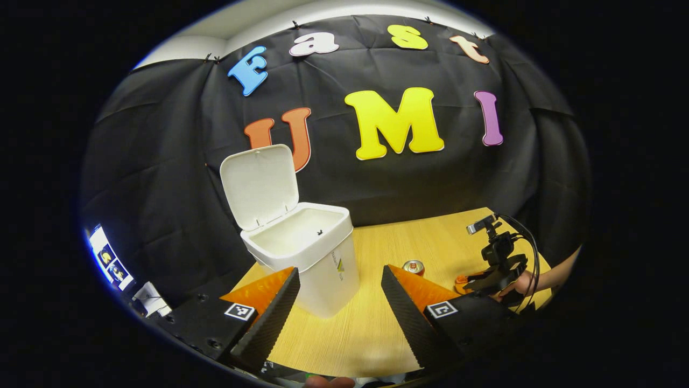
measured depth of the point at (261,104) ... 56.9 centimetres
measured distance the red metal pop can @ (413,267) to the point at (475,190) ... 53.4 centimetres
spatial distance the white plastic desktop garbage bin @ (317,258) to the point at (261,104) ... 71.0 centimetres
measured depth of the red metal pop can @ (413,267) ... 37.0 centimetres
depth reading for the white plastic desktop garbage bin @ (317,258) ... 27.6 centimetres
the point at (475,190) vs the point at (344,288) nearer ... the point at (344,288)
